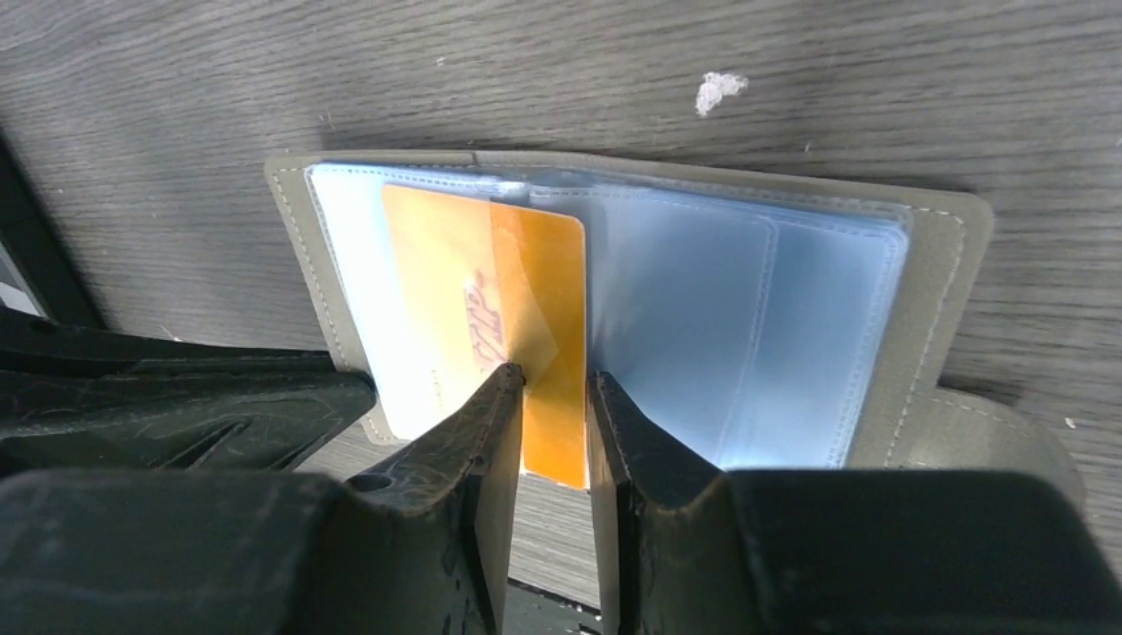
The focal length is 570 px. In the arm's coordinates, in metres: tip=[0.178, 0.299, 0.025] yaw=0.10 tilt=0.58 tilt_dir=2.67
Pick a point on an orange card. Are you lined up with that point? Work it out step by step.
Orange card: at (549, 377)
Spot straight below the gripper: (552, 384)
Offset right in the image ≈ -0.001 m
Offset up in the image ≈ 0.002 m
Image right, in the arm's axes = (cos(yaw), sin(yaw)) = (cos(0.10), sin(0.10)) = (0.995, 0.100)
Image up, in the arm's axes = (-sin(yaw), cos(yaw)) = (-0.100, 0.995)
Move = offset right × image right + offset up × image up = -0.001 × (0.995, 0.100) + 0.002 × (-0.100, 0.995) = (-0.001, 0.002) m
Goal = tip + move = (0.178, 0.299) + (-0.001, 0.002) = (0.177, 0.301) m
Distance to move = √((-0.001)² + 0.002²) = 0.002 m
Lined up (within 0.02 m)? 0.002 < 0.02, so yes
